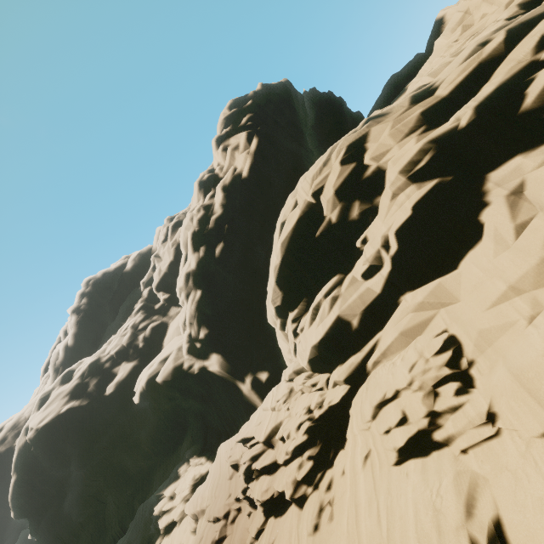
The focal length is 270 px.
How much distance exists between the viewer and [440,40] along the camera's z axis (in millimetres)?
21828

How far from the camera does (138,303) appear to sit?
60.3 meters

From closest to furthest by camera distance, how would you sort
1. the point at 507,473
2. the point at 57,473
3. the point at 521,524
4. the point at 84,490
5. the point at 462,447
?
the point at 521,524 < the point at 507,473 < the point at 462,447 < the point at 84,490 < the point at 57,473

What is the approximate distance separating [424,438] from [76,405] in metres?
55.3

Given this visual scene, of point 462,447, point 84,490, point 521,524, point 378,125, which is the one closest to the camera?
point 521,524

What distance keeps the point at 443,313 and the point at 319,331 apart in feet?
20.7

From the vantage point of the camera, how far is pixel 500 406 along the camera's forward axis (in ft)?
25.5

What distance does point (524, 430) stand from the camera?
705cm

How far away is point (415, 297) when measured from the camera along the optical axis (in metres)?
12.0

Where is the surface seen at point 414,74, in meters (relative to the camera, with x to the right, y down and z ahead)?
(15.17, -21.06, 28.98)

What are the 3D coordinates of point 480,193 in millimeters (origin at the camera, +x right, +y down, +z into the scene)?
(8014, -3019, 10445)

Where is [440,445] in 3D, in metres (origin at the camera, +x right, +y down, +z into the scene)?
(5.42, 5.59, 8.74)

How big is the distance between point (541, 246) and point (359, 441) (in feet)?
31.8

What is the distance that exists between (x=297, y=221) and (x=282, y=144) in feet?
72.6

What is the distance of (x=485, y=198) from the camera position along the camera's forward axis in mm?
10250

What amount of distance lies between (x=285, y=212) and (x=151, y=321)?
4507 centimetres

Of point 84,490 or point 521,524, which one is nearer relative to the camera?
point 521,524

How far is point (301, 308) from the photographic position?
57.5ft

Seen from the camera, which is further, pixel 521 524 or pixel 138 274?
pixel 138 274

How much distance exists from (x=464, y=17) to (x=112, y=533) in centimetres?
7188

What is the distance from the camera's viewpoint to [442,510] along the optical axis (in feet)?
23.0

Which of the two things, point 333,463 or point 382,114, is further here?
point 382,114

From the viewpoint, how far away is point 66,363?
70.2 metres
